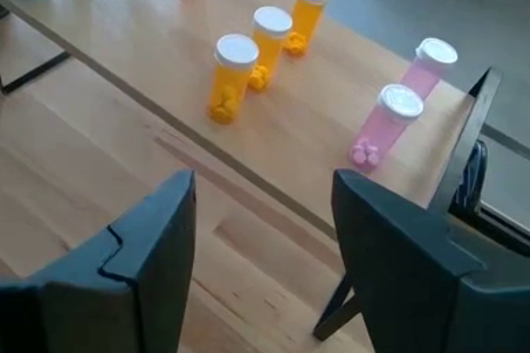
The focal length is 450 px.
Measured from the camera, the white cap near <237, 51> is 10.7 inches away.
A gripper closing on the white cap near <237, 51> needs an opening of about 1.0 inches.
